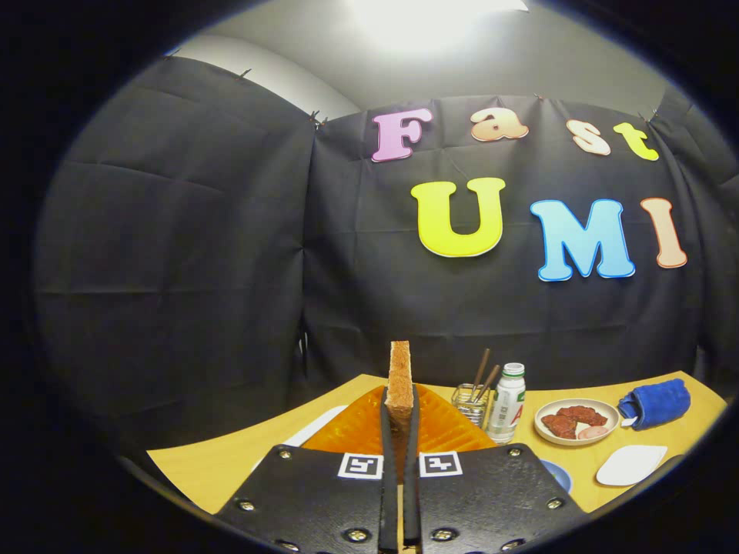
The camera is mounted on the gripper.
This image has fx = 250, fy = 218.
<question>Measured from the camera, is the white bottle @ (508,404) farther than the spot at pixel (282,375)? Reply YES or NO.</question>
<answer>NO</answer>
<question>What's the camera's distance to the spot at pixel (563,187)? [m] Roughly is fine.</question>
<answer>about 0.60 metres</answer>
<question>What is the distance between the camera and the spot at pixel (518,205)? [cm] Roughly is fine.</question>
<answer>about 68 centimetres</answer>
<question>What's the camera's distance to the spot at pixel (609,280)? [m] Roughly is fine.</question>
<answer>about 0.51 metres</answer>
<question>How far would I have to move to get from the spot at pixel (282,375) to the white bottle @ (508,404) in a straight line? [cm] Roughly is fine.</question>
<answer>about 83 centimetres</answer>
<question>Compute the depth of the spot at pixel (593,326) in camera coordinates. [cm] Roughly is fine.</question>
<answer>about 52 centimetres</answer>
